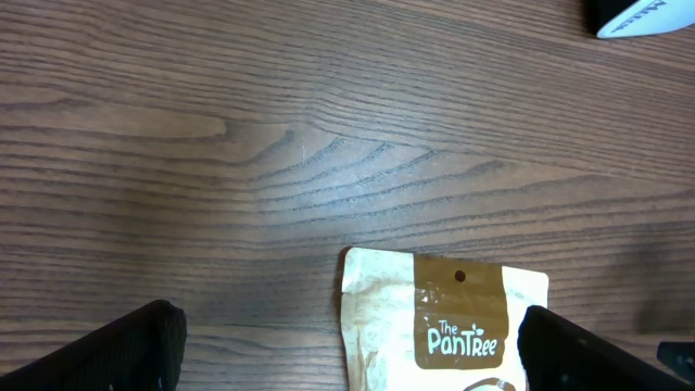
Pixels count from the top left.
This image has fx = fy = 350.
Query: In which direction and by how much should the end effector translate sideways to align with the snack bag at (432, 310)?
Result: 5.1 cm right
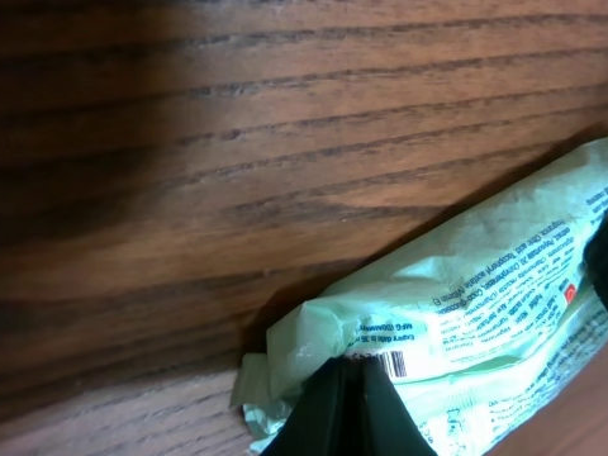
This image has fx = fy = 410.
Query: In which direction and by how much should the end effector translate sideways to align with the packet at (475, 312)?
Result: 2.9 cm right
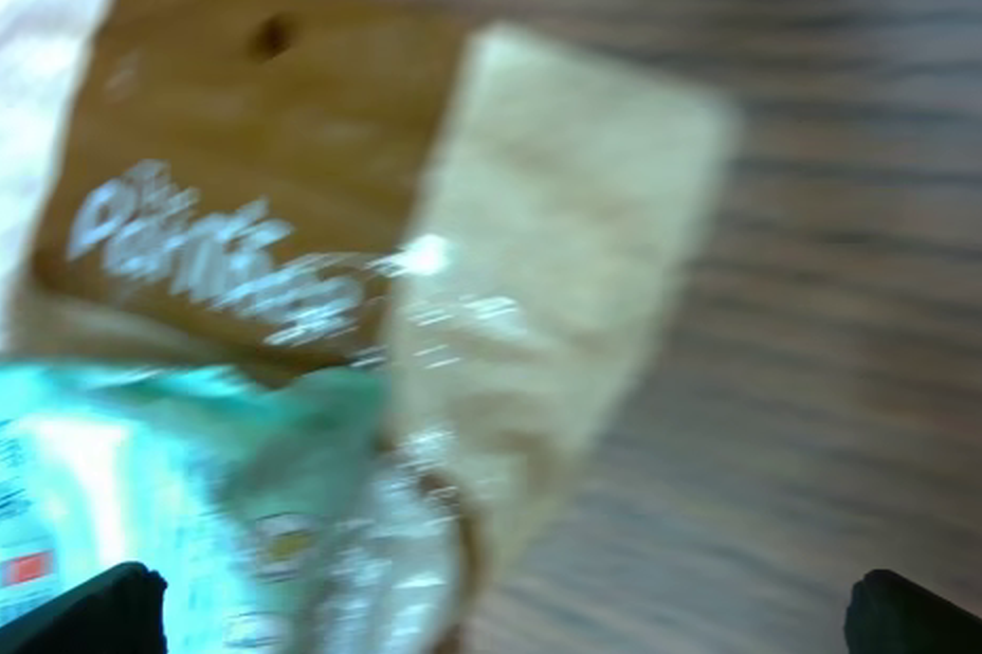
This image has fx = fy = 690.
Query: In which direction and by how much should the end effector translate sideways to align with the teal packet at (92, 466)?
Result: 6.7 cm left
